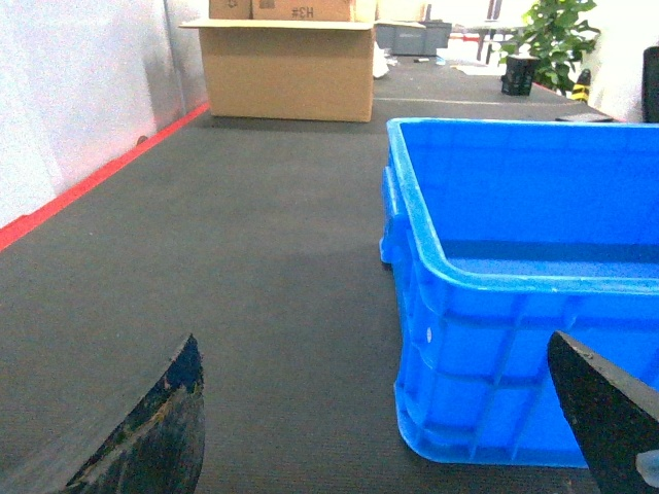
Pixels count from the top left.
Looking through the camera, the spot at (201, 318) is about 17.5 inches away.
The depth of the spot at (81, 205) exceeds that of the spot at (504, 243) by 5.4 inches.
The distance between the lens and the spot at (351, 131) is 43.3 inches.
